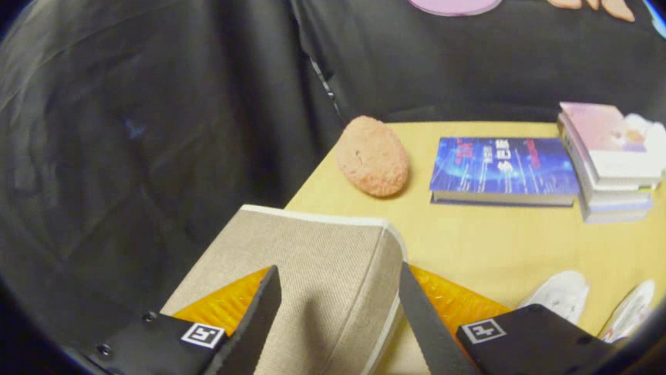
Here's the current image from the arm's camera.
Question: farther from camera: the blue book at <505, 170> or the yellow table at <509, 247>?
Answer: The blue book.

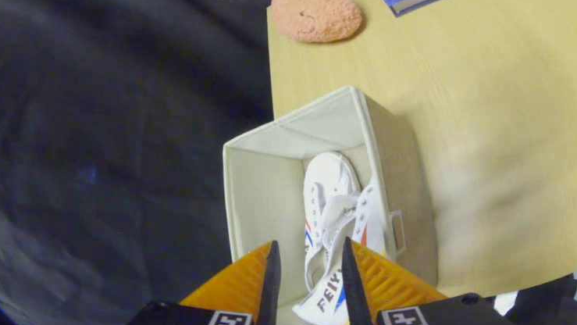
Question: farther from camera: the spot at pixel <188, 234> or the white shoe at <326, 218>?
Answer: The spot at pixel <188, 234>.

